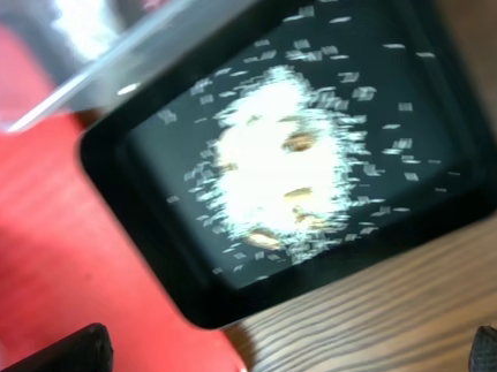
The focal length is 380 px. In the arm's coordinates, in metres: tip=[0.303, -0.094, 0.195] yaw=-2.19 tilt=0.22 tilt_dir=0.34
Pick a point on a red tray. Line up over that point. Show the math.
Red tray: at (31, 249)
Where the gripper would land: (339, 173)
Offset right in the image ≈ -0.304 m
Offset up in the image ≈ -0.092 m
Image right, in the arm's axes = (cos(yaw), sin(yaw)) = (cos(-2.19), sin(-2.19)) = (-0.580, -0.814)
Image up, in the arm's axes = (-sin(yaw), cos(yaw)) = (0.814, -0.580)
Move = offset right * image right + offset up * image up = -0.304 * (-0.580, -0.814) + (-0.092) * (0.814, -0.580) = (0.101, 0.301) m
New position = tip + move = (0.303, -0.094) + (0.101, 0.301) = (0.404, 0.207) m
Length of the move = sqrt(0.101^2 + 0.301^2) = 0.317 m
Already lined up (within 0.02 m)? 0.317 >= 0.02, so no
